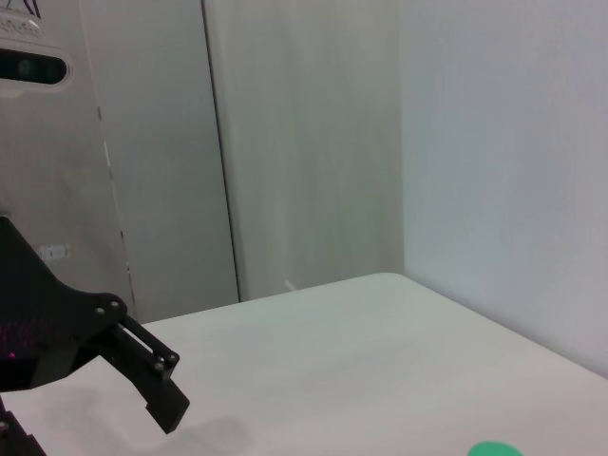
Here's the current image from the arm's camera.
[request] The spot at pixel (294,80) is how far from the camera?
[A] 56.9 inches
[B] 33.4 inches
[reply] [A] 56.9 inches
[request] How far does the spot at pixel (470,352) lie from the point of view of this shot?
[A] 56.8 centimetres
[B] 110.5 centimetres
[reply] [A] 56.8 centimetres
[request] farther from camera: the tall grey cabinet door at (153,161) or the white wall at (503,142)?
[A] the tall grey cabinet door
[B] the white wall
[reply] [A] the tall grey cabinet door
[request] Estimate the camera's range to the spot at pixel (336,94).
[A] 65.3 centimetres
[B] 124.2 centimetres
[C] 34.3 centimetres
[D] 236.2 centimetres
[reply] [B] 124.2 centimetres
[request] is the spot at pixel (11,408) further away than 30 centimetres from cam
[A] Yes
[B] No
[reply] [A] Yes
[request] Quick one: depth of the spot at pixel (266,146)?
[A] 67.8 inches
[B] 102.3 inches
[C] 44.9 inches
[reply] [A] 67.8 inches
